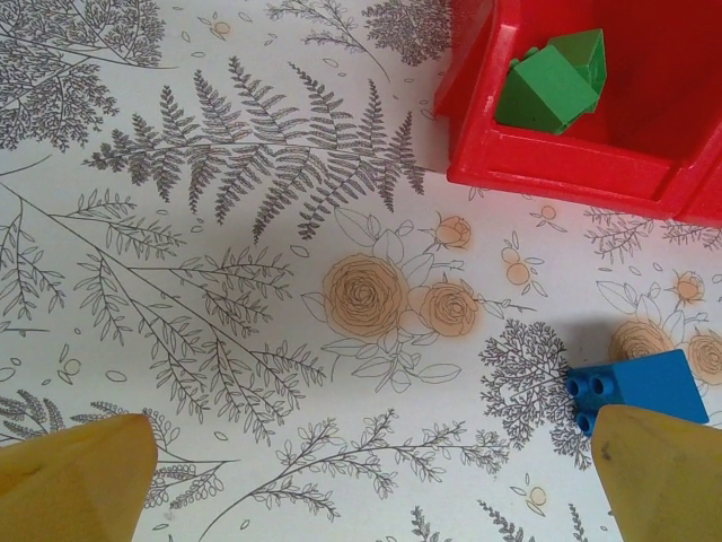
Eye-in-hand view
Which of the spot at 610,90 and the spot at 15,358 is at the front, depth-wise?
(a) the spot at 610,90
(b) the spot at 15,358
(b)
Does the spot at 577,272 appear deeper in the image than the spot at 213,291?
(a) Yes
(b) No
(a)
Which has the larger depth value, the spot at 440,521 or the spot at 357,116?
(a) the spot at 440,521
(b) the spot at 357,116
(b)
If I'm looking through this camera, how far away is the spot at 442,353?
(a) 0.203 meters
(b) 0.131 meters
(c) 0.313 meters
(a)
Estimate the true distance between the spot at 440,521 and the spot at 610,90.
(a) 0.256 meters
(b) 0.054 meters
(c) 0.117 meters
(a)
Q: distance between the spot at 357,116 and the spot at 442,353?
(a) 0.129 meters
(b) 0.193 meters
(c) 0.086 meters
(a)
